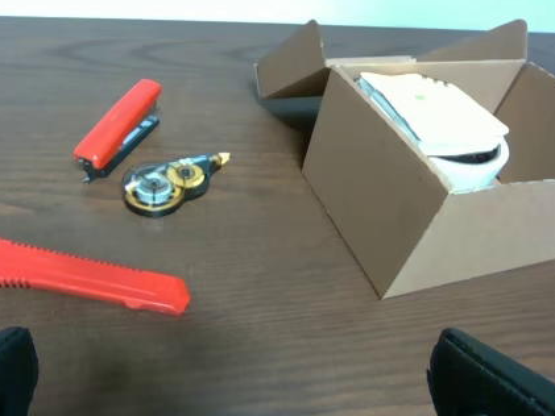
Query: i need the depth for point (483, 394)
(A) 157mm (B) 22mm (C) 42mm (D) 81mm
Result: (D) 81mm
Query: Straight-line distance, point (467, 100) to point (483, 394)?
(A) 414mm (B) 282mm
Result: (B) 282mm
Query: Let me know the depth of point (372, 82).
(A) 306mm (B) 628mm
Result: (A) 306mm
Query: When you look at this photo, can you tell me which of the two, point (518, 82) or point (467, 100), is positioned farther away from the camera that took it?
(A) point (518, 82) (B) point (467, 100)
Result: (A) point (518, 82)
